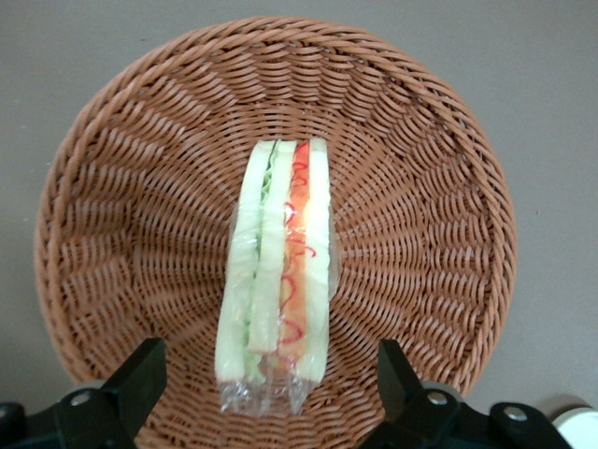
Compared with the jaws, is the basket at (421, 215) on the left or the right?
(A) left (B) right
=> B
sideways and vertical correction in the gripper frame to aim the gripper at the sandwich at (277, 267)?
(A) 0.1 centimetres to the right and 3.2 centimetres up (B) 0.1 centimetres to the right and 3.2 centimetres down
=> A
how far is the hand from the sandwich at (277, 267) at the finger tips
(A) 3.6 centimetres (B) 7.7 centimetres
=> A
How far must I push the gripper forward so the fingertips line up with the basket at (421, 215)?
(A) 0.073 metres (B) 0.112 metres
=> B
